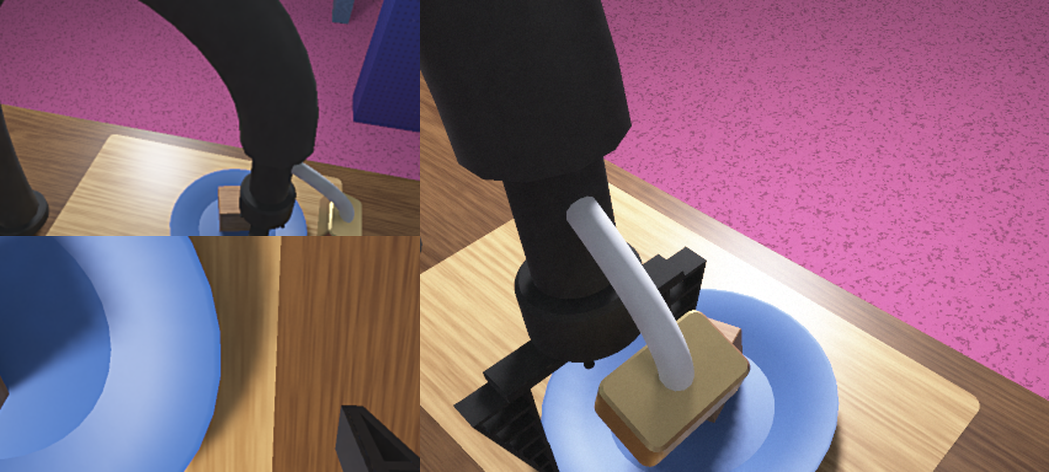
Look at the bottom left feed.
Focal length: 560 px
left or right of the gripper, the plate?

left

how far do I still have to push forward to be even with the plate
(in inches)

4.6

